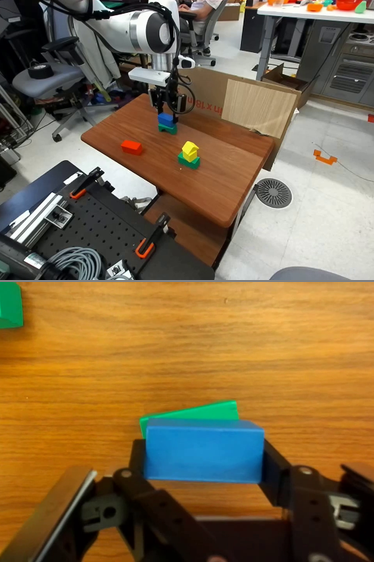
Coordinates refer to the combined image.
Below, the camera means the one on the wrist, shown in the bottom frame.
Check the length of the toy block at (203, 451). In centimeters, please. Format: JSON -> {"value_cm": 6.1}
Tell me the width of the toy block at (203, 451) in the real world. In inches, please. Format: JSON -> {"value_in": 1.4}
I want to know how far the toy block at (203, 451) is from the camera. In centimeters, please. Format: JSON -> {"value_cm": 15.1}
